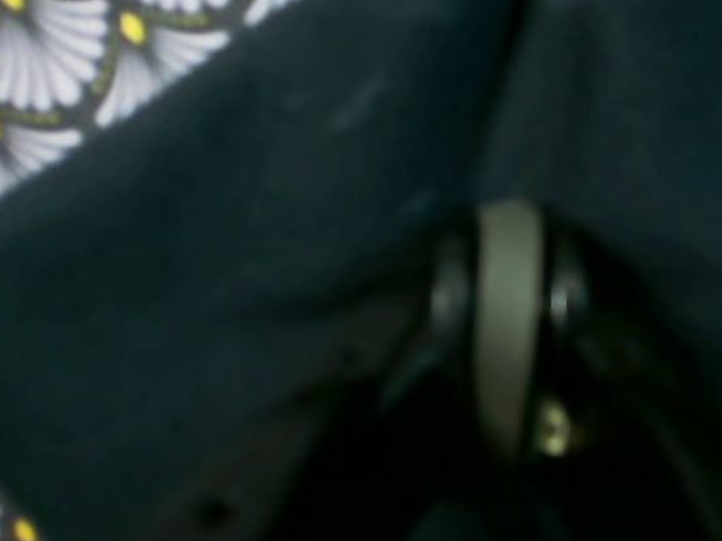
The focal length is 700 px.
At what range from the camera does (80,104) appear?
0.159 metres

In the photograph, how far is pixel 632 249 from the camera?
0.344 feet

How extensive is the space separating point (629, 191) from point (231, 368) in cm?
7.4

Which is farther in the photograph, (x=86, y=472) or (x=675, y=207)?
(x=86, y=472)

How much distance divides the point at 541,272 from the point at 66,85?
0.371 ft

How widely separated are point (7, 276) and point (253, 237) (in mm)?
45

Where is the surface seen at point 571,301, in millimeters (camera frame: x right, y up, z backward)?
(30, -4, -94)

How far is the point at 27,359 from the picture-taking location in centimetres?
13.6

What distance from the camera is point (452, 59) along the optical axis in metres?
0.116

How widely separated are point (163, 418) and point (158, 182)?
0.135ft

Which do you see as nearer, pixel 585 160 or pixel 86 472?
pixel 585 160

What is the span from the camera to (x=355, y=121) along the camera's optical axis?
0.121 m

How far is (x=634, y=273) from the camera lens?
10.5 cm

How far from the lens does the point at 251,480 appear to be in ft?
0.227

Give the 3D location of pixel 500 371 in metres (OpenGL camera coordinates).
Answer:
(0.021, -0.015, -0.099)

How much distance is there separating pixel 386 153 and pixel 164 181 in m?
0.039

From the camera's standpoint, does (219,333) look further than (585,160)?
Yes

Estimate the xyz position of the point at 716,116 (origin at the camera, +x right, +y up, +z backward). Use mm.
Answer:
(56, 24, -102)

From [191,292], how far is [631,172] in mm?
78

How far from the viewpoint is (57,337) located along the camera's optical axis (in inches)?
5.32

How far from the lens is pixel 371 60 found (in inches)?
4.71
